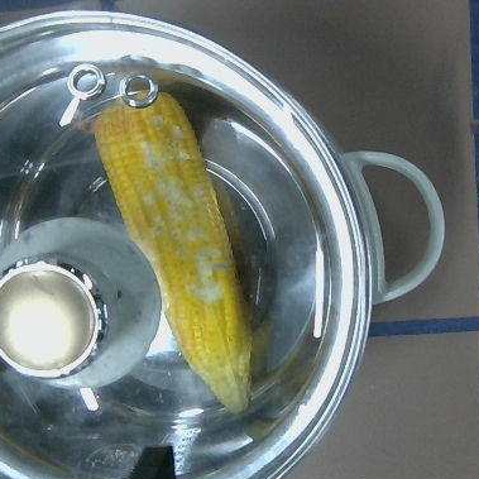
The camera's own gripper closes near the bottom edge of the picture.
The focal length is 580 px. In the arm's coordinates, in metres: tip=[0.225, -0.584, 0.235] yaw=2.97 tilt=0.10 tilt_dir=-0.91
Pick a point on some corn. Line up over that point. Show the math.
Corn: at (148, 148)
Going straight down, the gripper lands at: (352, 364)
Offset right in the picture ≈ -0.105 m
Offset up in the picture ≈ 0.106 m
Picture right, in the arm's axes = (cos(yaw), sin(yaw)) = (cos(2.97), sin(2.97)) = (-0.985, 0.171)
Picture up, in the arm's axes = (-sin(yaw), cos(yaw)) = (-0.171, -0.985)
Move = offset right · picture right + offset up · picture up = -0.105 · (-0.985, 0.171) + 0.106 · (-0.171, -0.985) = (0.085, -0.122) m
New position = tip + move = (0.225, -0.584) + (0.085, -0.122) = (0.310, -0.706) m
Length of the move = √(0.085² + (-0.122)²) = 0.149 m
Lined up to begin with (within 0.02 m)? 0.149 ≥ 0.02, so no
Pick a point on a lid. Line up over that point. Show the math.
Lid: at (33, 429)
Going straight down, the gripper lands at: (352, 364)
Offset right in the picture ≈ -0.170 m
Offset up in the picture ≈ -0.041 m
Picture right, in the arm's axes = (cos(yaw), sin(yaw)) = (cos(2.97), sin(2.97)) = (-0.985, 0.171)
Picture up, in the arm's axes = (-sin(yaw), cos(yaw)) = (-0.171, -0.985)
Move = offset right · picture right + offset up · picture up = -0.170 · (-0.985, 0.171) + (-0.041) · (-0.171, -0.985) = (0.174, 0.011) m
New position = tip + move = (0.225, -0.584) + (0.174, 0.011) = (0.399, -0.573) m
Length of the move = √(0.174² + 0.011²) = 0.174 m
Lined up to begin with (within 0.02 m)? 0.174 ≥ 0.02, so no
